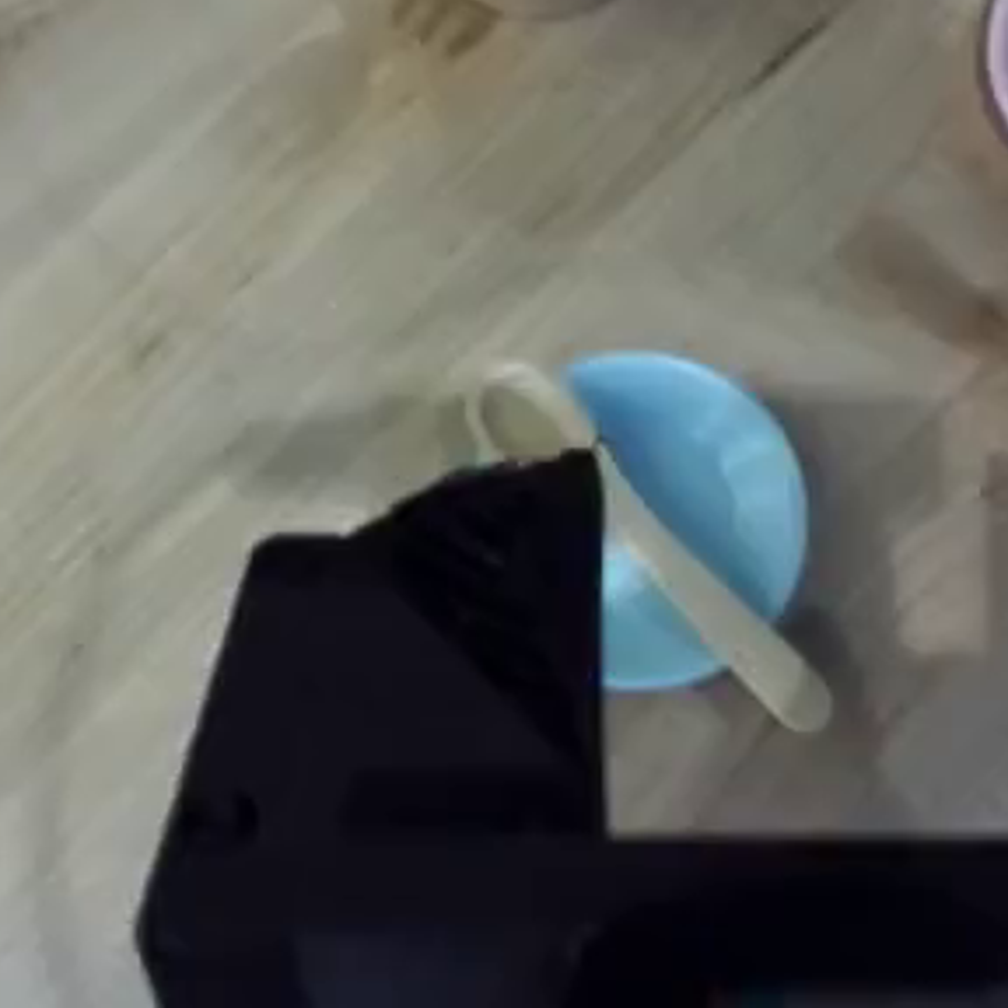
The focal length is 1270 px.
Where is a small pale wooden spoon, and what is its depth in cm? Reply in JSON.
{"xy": [526, 414], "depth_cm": 29.3}
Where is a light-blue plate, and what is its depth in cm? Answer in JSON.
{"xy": [698, 442], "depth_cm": 30.3}
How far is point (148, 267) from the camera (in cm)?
31.3
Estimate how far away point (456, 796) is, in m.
0.115
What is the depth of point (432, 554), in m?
0.151
